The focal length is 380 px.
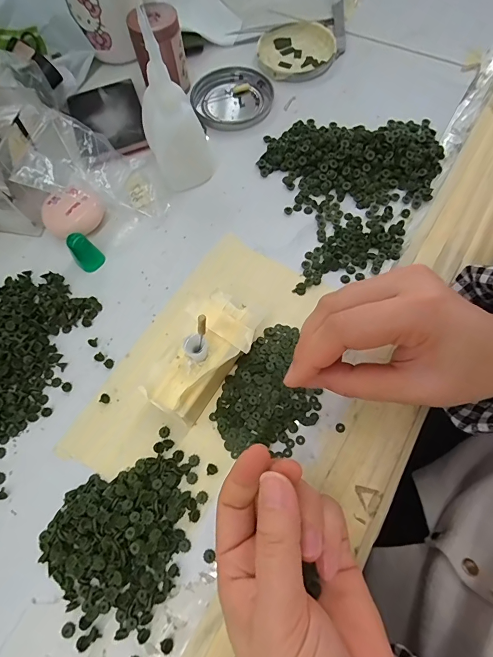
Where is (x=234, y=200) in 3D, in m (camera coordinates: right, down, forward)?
(-0.010, -0.110, 0.322)

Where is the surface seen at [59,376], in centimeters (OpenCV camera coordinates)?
(-13.5, 3.5, 27.0)

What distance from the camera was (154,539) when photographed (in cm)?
21.6

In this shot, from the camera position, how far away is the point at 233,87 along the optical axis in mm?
379

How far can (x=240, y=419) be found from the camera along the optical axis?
0.814 feet

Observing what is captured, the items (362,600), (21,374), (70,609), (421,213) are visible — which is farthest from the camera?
(421,213)

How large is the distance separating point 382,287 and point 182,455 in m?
0.160

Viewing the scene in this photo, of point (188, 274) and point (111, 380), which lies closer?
point (111, 380)

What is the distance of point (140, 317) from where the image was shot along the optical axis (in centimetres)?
28.7

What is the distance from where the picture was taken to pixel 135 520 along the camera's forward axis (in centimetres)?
22.2

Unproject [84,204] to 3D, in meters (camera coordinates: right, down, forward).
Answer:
(-0.129, -0.099, 0.298)

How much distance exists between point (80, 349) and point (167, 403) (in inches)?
3.73

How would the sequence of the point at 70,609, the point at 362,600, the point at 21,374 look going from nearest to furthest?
the point at 362,600, the point at 70,609, the point at 21,374

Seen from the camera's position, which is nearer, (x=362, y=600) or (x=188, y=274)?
(x=362, y=600)

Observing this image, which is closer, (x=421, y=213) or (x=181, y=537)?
(x=181, y=537)

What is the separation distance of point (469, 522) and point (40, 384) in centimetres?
32.9

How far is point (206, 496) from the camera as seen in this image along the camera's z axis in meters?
0.234

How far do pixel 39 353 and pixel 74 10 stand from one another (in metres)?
0.336

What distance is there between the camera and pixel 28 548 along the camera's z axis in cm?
22.8

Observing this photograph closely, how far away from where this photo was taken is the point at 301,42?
0.399 m

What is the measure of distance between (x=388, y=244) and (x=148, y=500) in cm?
24.9

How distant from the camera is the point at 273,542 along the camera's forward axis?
0.515 ft

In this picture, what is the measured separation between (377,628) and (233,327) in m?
0.170
